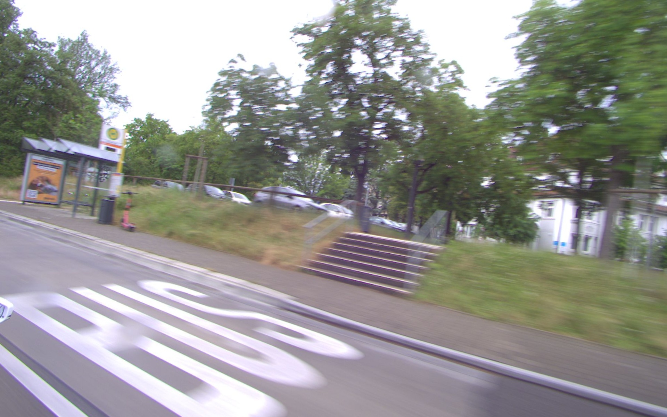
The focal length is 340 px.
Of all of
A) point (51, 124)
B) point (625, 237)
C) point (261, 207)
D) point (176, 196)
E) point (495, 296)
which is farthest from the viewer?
point (625, 237)

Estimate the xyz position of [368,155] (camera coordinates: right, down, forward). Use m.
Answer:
(1.30, -2.30, 13.26)

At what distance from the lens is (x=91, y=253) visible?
7576mm

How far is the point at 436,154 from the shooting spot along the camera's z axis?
17.6 meters

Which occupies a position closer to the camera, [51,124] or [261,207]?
[261,207]

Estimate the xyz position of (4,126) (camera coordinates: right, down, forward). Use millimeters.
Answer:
(-21957, -5829, 22794)

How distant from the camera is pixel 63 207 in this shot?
16.3 metres

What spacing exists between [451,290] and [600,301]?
275cm

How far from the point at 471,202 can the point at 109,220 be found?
2015 centimetres

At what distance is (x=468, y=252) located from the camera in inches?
336

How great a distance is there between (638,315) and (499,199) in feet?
61.7

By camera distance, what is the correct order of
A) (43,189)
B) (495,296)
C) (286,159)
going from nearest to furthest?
(495,296) → (286,159) → (43,189)

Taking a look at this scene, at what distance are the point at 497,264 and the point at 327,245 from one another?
413 centimetres

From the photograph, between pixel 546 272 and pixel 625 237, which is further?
pixel 625 237

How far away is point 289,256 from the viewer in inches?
341

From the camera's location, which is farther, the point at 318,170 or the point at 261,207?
the point at 318,170

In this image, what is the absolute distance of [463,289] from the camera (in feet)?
23.2

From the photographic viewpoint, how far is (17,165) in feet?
74.2

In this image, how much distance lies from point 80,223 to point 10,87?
19.4 metres

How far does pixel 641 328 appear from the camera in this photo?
5.68m

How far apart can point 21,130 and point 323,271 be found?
27.3 meters

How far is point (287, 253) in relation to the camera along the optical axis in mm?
8791

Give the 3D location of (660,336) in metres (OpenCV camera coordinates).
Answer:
(5.36, 1.89, 5.65)
